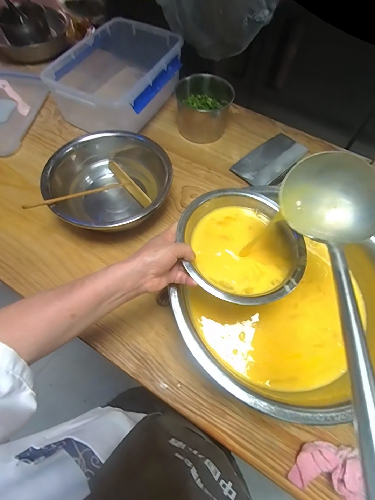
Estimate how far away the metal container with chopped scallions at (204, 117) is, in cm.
72.0
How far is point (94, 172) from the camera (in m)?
0.551
